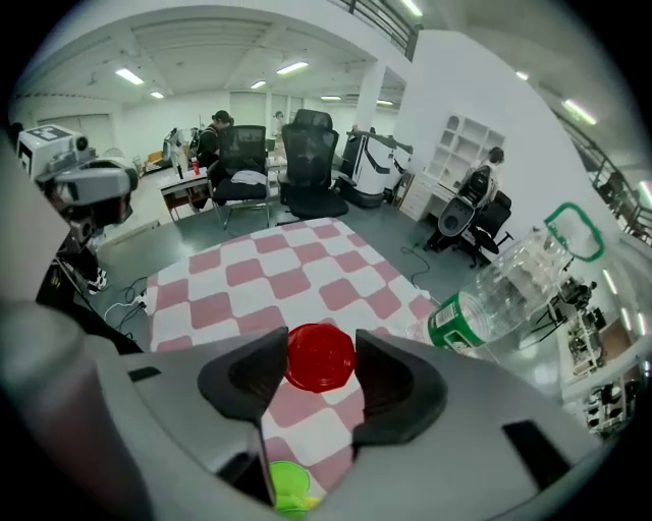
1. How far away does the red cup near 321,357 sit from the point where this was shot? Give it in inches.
3.6 in
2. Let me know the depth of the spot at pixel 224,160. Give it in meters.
1.304 m
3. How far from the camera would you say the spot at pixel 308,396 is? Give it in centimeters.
19.3 cm
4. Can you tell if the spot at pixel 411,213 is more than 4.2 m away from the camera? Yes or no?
No
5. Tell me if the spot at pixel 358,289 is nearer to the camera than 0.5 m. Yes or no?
Yes
